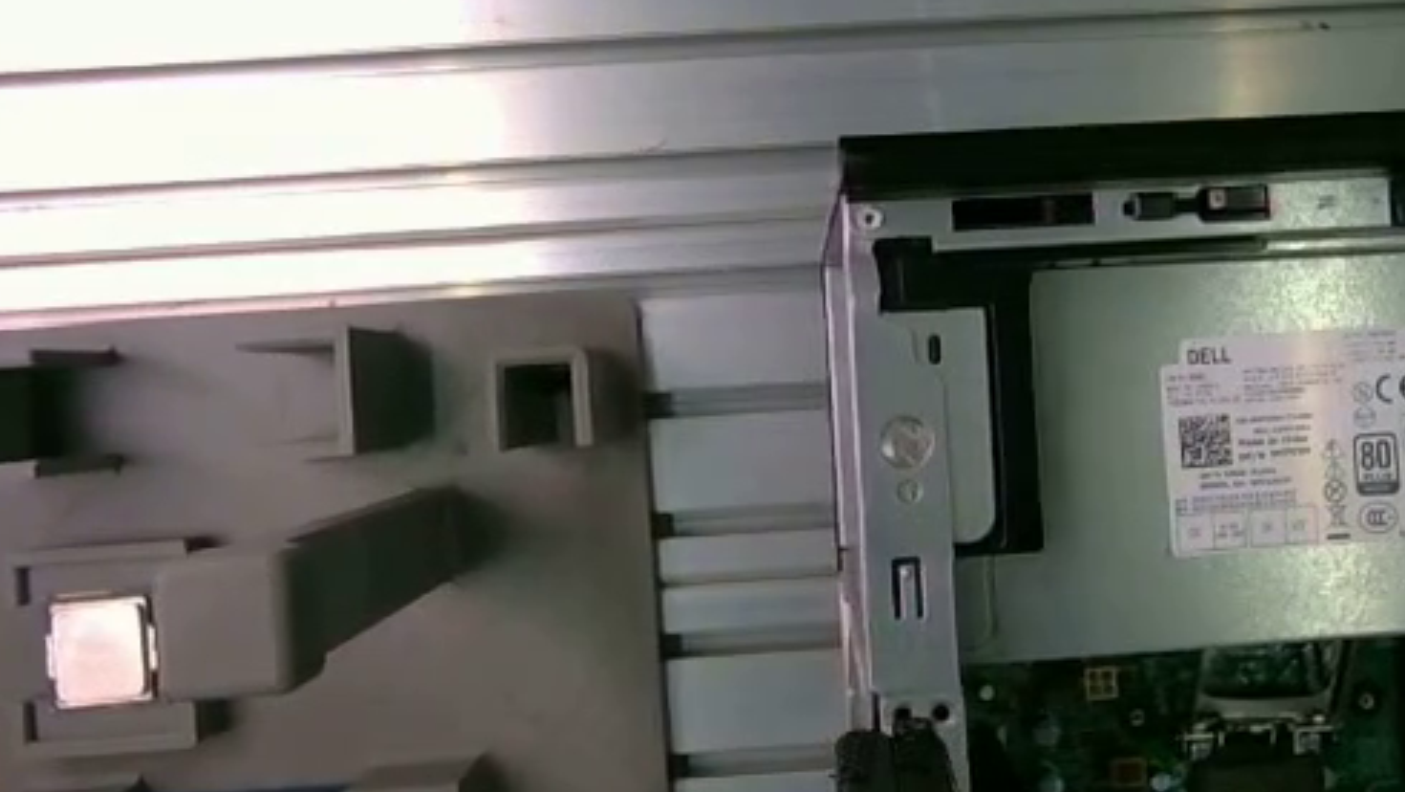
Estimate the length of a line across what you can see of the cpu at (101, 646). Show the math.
Actual span ≈ 3.3 cm
Edges: (101, 598), (101, 704)
Span in pixels = 704 − 598 = 106 px
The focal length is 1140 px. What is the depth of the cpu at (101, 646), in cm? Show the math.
Distance = focal length × actual span ÷ span in pixels = 1140 × 3.3 ÷ 106 = 35.5 cm
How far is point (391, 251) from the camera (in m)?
0.380
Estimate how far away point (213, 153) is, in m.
0.380
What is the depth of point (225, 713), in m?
0.366
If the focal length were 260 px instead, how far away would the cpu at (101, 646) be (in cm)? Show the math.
Distance = focal length × actual span ÷ span in pixels = 260 × 3.3 ÷ 106 = 8.1 cm
